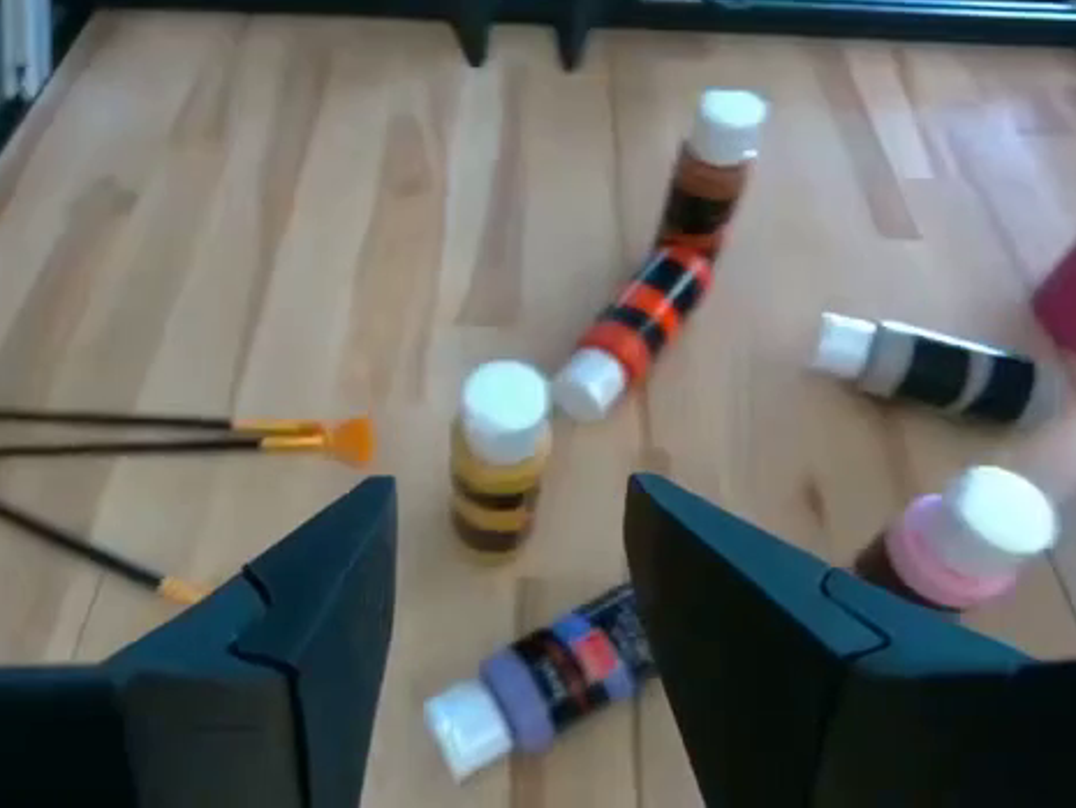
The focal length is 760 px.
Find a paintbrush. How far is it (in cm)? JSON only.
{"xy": [86, 552], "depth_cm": 30.4}
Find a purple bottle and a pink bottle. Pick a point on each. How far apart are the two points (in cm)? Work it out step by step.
Purple bottle: pixel (577, 667), depth ≈ 25.0 cm
Pink bottle: pixel (952, 554), depth ≈ 21.9 cm
Gap in the image plane ≈ 11.4 cm
Depth gap = 25.0 − 21.9 = 3.1 cm
Total distance = √(gap in the image plane² + depth gap²) = √(11.4² + 3.1²) = 11.8 cm
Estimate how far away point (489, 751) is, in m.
0.244
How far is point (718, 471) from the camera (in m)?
0.330
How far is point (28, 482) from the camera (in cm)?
32.5
